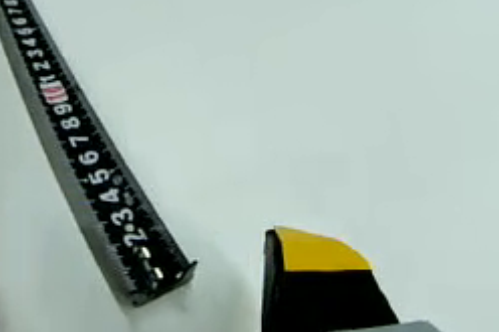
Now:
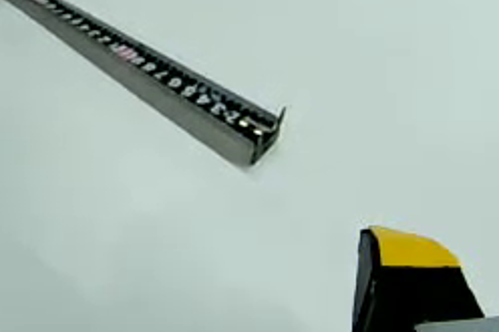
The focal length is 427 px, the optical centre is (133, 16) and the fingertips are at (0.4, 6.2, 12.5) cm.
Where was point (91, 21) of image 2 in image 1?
[42, 35]
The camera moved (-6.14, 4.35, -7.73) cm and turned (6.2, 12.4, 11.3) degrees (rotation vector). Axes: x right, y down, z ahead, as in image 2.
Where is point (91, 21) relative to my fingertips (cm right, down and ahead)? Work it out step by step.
Same point in image 1: (42, 35)
Lens distortion: small
Without the rotation = (42, 35) rotated by (-6.2, -12.4, -11.3) degrees = (-51, 113)
Disparity in x = -51 - 91 = -142 px
Pixels from centre = -51 - 133 = -184 px
Depth = (focal length * move right - pixels from centre * move ahead) / disparity = (427 * (-6.14) - (-184) * (-7.73)) / (-142) = (-2621.78 - 1422.32) / (-142) = -4044.1 / (-142) = 28.5 cm
Right of the camera = (x - centre x) * depth / focal length = (91 - 133) * 28.5 / 427 = -2.8 cm
Down from the camera = (y - centre y) * depth / focal length = (21 - 16) * 28.5 / 427 = 0.3 cm
From the fingertips = (right, down, depth) - fingertips = (-2.8, 0.3, 28.5) - (0.4, 6.2, 12.5) = (-3.2, -5.9, 16.0) cm
Between the fingers? no
